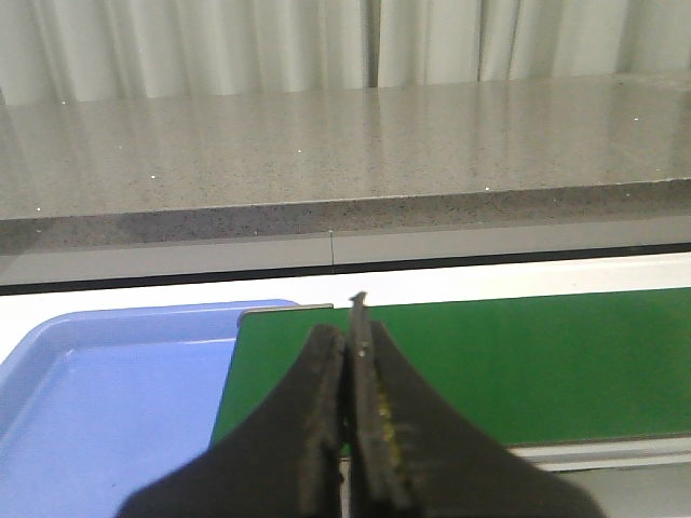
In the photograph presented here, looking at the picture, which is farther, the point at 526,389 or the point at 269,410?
the point at 526,389

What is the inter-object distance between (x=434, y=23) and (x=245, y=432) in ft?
3.594

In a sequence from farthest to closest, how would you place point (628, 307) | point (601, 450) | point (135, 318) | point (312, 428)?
point (135, 318), point (628, 307), point (601, 450), point (312, 428)

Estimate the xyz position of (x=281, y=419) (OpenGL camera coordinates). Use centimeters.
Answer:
(-0.9, -2.5, -7.4)

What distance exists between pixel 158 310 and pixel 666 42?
1109mm

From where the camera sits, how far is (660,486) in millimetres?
348

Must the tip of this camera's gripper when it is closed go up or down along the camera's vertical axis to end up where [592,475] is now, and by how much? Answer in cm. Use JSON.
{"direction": "down", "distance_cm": 11.3}

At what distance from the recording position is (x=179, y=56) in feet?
3.512

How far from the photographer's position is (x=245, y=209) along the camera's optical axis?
1.894ft

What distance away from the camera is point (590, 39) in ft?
3.589

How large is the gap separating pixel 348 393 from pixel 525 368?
29.5cm

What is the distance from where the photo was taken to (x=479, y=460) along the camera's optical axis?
2.44 inches

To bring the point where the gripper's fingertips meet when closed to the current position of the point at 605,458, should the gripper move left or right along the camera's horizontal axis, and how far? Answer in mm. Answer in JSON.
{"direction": "right", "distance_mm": 153}

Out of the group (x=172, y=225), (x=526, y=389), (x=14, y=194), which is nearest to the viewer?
(x=526, y=389)

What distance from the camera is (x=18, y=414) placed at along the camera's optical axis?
1.412 feet

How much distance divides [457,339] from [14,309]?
0.472m

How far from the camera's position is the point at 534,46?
3.595ft

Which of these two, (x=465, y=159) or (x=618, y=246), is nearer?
(x=618, y=246)

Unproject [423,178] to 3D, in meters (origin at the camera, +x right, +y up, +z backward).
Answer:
(0.092, 0.070, -0.630)

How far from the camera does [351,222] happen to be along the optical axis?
0.594 metres

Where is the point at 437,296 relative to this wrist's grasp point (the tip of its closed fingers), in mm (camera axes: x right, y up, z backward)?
(99, -30, -456)

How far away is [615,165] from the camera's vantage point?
25.35 inches

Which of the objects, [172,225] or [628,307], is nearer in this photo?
[628,307]

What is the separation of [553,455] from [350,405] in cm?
26.0

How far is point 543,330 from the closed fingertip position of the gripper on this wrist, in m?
0.321

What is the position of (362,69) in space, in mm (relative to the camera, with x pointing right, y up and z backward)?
(33, 344, -1094)

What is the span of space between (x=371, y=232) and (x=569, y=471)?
331 millimetres
